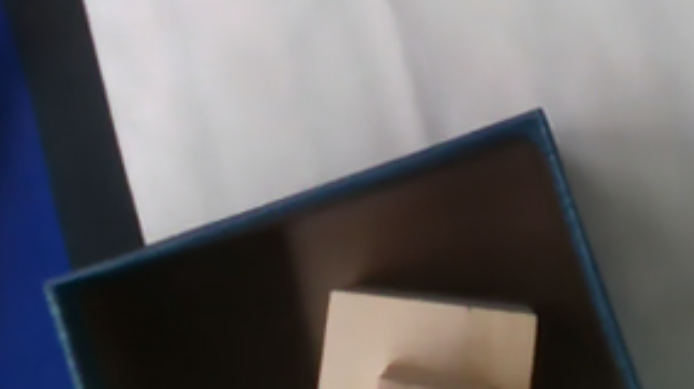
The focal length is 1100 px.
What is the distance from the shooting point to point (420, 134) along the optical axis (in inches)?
14.58

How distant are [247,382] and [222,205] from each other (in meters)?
0.059

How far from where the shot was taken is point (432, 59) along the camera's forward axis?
1.217ft

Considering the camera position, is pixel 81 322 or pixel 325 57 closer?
pixel 81 322

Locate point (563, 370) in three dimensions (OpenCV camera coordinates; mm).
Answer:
(71, 58, 359)

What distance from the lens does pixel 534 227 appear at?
36.1cm

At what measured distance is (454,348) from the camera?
1.014 ft

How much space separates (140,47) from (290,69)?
0.052 metres

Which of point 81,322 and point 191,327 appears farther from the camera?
point 191,327

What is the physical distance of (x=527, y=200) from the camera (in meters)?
0.362

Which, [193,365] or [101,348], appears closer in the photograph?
[101,348]

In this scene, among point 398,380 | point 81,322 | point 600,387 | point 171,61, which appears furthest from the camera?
point 171,61

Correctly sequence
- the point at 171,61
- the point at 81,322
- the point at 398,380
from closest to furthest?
the point at 398,380, the point at 81,322, the point at 171,61

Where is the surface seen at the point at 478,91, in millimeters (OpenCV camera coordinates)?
(44, -35, 368)

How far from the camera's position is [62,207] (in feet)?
1.259

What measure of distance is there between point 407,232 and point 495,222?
0.097ft

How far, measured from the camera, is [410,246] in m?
0.367

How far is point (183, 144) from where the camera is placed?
380 millimetres

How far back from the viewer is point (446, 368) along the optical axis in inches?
12.17

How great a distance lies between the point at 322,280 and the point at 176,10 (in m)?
0.105

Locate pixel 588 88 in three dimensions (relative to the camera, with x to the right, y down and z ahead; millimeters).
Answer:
(81, -36, 364)

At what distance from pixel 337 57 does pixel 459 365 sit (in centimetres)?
12.1

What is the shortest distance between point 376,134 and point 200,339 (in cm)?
8.9
